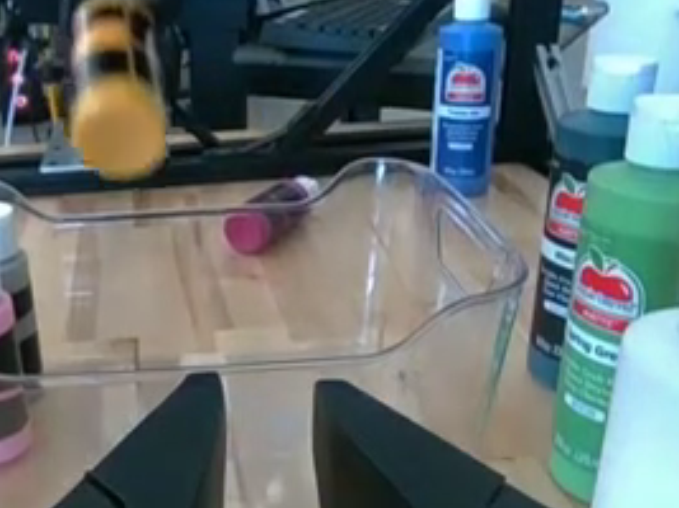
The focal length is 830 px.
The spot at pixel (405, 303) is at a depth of 44.2cm.
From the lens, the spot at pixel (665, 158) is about 32.6cm away.
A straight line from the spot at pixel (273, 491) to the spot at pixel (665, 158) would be 18.9cm long.
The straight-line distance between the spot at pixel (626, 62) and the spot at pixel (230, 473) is 26.2cm.
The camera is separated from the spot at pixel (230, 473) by 29.9cm.
